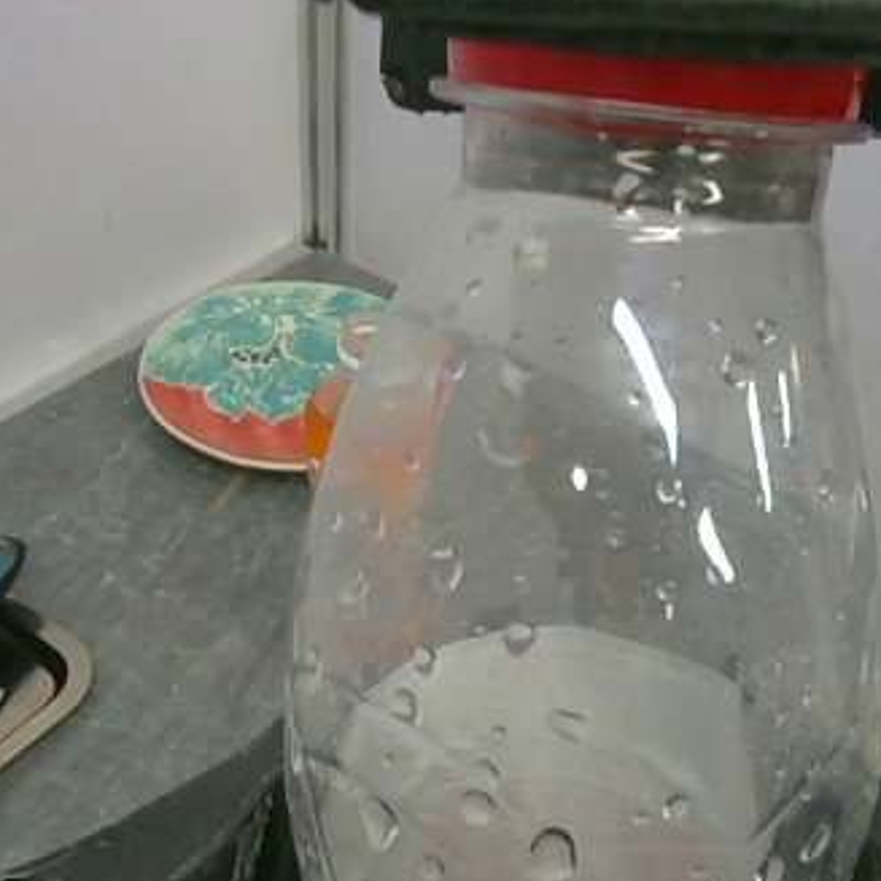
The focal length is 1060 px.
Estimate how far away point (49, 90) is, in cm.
66.6
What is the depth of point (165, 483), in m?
0.695
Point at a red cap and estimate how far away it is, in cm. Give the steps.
Position in the image: (806, 95)
Opposite edges: (447, 67), (861, 96)
Size in pixels = sqrt((861 - 447)**2 + (96 - 67)**2) = 415 px
Actual size ~ 3.0 cm
Distance = focal length * actual size / size in pixels = 1060 * 3.0 / 415 = 7.7 cm
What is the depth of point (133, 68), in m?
0.711
